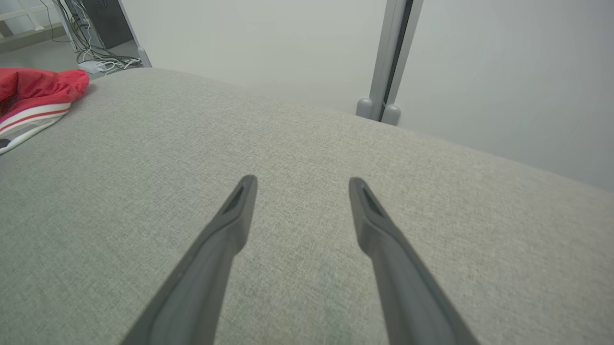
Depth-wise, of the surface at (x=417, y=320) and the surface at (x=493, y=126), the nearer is the surface at (x=417, y=320).
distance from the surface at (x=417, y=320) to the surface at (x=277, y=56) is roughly 0.69 meters
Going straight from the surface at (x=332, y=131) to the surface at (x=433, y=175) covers 0.12 meters.
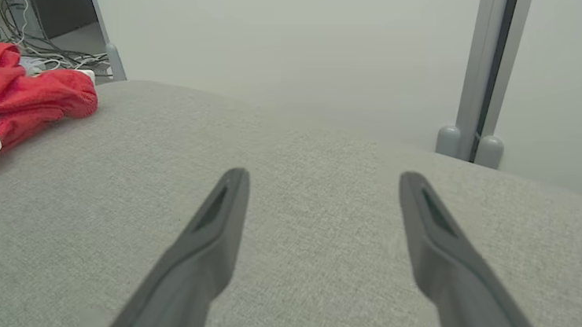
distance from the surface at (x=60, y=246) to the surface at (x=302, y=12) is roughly 0.56 meters
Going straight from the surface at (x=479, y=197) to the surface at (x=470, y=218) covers 0.04 meters.
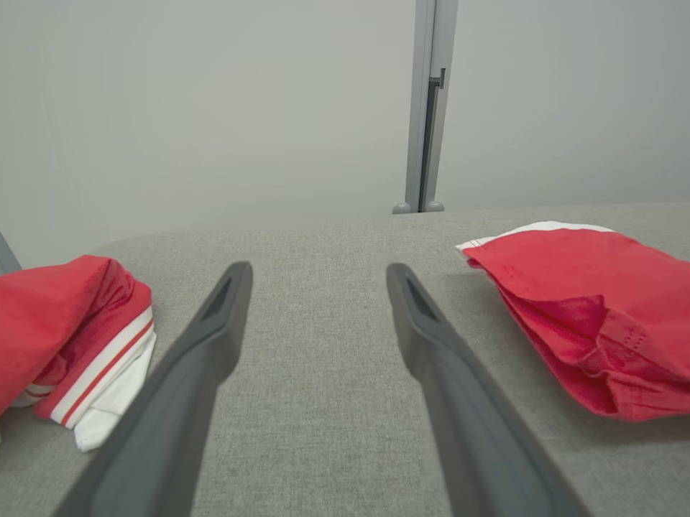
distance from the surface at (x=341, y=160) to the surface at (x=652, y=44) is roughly 0.59 meters
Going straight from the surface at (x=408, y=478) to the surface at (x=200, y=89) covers 0.67 meters.
